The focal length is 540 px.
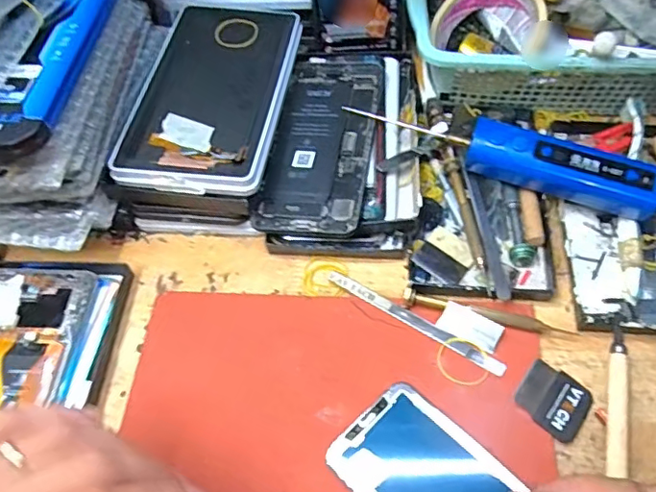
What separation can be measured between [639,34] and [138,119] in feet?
1.35

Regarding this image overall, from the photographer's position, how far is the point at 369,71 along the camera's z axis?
0.43 m

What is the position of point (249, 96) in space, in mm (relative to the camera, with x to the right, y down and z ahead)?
(-56, -108, 397)

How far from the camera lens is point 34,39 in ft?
1.07

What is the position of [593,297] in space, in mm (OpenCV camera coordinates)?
(179, 35, 357)

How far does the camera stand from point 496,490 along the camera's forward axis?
29.0 cm

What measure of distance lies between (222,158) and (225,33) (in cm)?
12.7

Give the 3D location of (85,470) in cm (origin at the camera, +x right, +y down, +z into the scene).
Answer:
(-9.5, 8.8, 22.2)

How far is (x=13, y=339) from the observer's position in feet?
1.15

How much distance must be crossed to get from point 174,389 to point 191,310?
0.179 feet

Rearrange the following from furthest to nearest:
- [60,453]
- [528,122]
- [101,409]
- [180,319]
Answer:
1. [528,122]
2. [180,319]
3. [101,409]
4. [60,453]

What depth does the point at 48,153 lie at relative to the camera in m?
0.32

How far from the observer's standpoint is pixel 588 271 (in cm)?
36.9

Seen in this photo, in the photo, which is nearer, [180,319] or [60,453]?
[60,453]

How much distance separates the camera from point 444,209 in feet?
1.31

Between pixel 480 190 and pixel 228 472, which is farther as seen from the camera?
pixel 480 190

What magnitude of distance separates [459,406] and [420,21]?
281mm

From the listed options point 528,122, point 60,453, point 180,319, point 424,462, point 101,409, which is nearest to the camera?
point 60,453

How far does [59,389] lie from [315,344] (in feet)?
0.51

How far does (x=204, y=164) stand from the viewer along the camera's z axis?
14.56 inches

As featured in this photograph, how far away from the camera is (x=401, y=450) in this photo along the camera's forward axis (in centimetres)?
31.0

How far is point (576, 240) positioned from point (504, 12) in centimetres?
20.8

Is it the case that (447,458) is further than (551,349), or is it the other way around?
(551,349)
